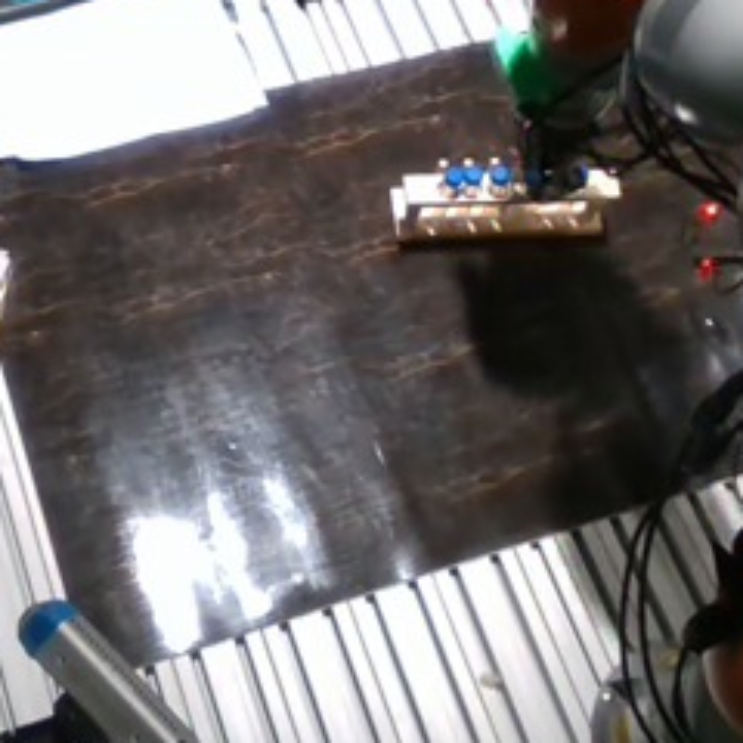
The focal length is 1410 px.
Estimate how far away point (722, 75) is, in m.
0.929
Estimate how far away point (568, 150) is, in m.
1.366
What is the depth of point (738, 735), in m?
0.977
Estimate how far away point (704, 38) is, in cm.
93.5
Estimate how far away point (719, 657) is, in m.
0.979
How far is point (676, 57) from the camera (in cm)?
95.6
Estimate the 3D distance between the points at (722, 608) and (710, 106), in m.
0.347
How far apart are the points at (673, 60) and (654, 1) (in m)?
0.055
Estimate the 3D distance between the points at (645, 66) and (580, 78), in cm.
22.7
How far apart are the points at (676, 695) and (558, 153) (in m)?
0.522
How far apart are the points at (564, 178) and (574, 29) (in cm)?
26.4
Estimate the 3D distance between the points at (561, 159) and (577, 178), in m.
0.024
